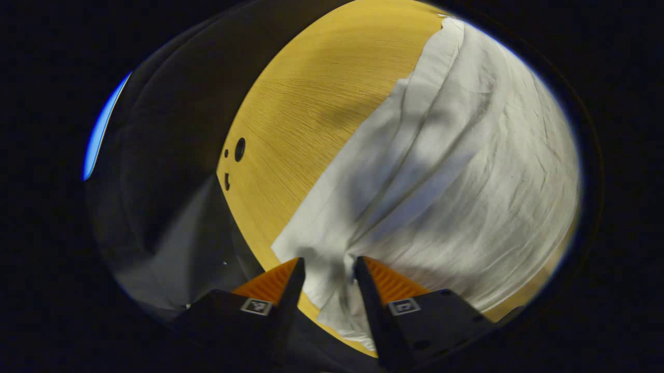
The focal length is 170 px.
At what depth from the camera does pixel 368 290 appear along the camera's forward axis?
0.081 m

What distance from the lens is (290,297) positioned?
3.00 inches

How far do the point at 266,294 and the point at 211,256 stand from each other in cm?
42.7

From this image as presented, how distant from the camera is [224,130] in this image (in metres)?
0.321

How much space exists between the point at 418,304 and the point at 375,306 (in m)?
0.022

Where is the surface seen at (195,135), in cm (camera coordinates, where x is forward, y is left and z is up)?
(26.3, 30.7, 13.9)

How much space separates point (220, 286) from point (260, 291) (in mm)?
461

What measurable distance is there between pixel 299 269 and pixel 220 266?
418 mm

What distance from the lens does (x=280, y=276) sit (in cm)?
9.3

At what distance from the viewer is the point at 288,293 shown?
0.250ft

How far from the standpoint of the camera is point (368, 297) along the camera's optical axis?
77mm

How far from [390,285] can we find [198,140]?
0.441m

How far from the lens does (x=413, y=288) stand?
71mm

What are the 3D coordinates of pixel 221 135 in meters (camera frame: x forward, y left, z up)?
(0.325, 0.271, 0.152)

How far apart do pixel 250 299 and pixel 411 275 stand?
10.7 centimetres

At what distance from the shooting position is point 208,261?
0.325 m

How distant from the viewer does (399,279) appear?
0.277ft

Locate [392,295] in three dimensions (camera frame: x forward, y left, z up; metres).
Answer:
(0.067, -0.033, -0.065)
